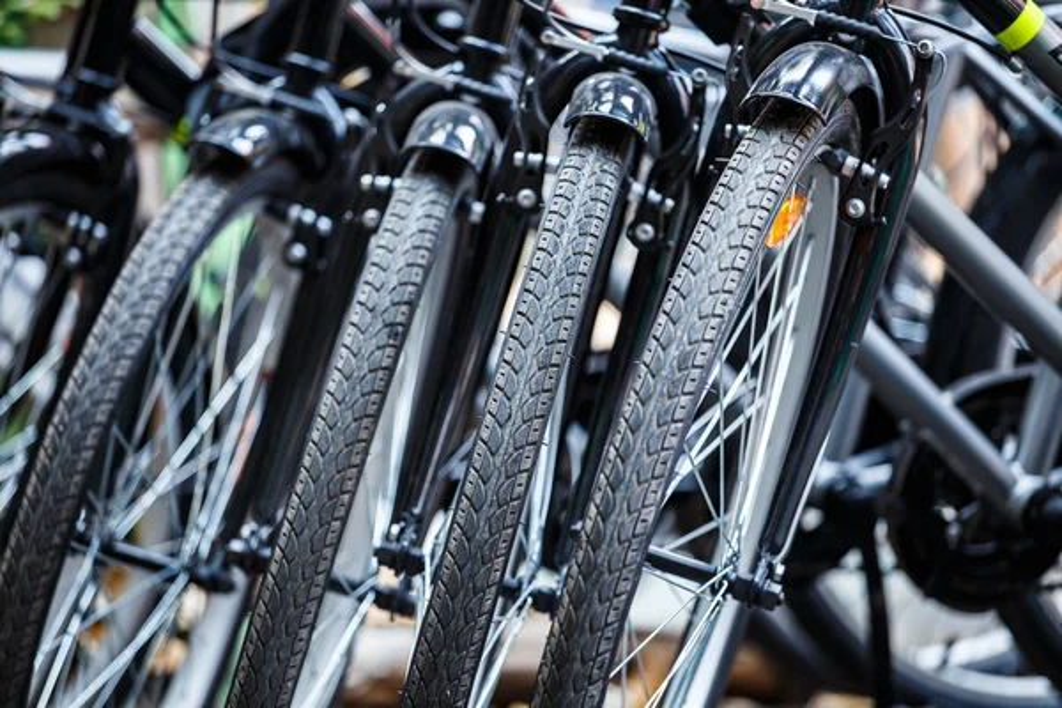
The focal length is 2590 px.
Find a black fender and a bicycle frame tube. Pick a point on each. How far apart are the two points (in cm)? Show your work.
Black fender: pixel (820, 82), depth: about 162.2 cm
Bicycle frame tube: pixel (839, 337), depth: about 176.4 cm
Gap in the image plane: about 16.2 cm
Depth gap = 176.4 - 162.2 = 14.2 cm
Distance = sqrt(gap in the image plane^2 + depth gap^2) = sqrt(16.2^2 + 14.2^2) = 21.5 cm
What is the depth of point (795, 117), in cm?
161.9
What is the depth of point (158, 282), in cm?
189.4
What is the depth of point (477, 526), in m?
1.610
